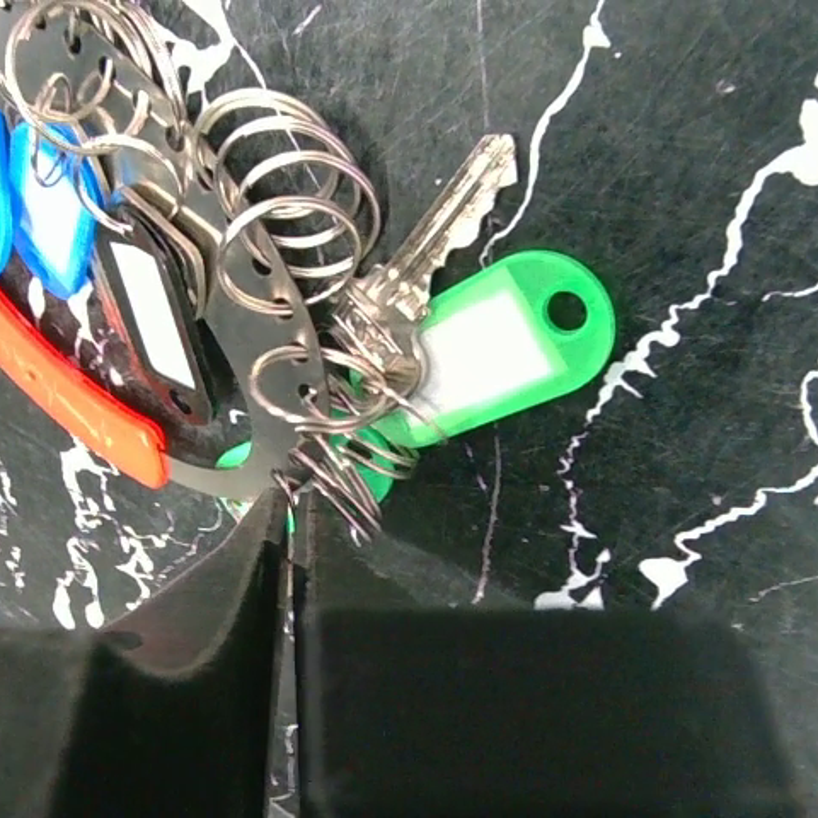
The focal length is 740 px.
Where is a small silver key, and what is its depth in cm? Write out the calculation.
Pixel: (380, 314)
Endpoints: (370, 360), (472, 150)
Size in the image = sqrt((472 - 370)^2 + (360 - 150)^2) = 233 px
Physical size ≈ 3.6 cm
Depth = focal length * physical size / size in the image = 740 * 3.6 / 233 = 11.4 cm
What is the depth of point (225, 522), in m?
0.180
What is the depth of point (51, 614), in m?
0.269
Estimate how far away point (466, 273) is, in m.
0.113
